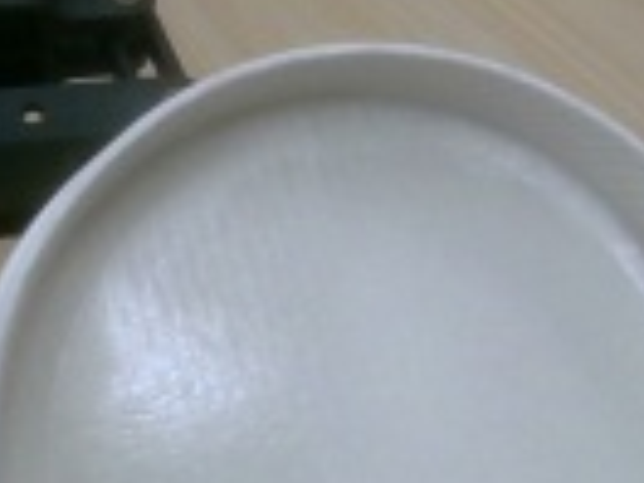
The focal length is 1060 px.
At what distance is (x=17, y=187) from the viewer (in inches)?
6.58

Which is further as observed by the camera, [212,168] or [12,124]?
[12,124]

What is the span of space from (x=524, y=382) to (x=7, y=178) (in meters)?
0.11

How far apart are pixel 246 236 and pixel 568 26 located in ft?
0.83

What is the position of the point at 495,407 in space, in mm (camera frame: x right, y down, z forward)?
(13, 13, 84)

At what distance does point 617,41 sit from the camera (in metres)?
0.31

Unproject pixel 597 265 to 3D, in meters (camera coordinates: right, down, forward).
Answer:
(0.022, 0.002, 0.088)

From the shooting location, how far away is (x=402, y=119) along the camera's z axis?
8.9cm

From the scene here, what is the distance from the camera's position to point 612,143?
0.09 meters

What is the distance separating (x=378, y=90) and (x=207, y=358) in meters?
0.03

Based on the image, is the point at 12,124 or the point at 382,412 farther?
the point at 12,124

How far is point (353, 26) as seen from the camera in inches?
13.23

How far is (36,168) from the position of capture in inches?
6.48

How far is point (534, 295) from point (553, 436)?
0.01 m

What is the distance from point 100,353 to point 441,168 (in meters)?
0.03

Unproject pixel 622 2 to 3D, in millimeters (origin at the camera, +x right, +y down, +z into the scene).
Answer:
(88, -71, 320)

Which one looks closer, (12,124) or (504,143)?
(504,143)

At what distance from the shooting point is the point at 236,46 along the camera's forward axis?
340mm

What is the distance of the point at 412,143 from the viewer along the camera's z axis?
0.290 feet

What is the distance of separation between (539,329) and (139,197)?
0.03 metres

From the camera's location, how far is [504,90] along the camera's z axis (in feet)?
0.28
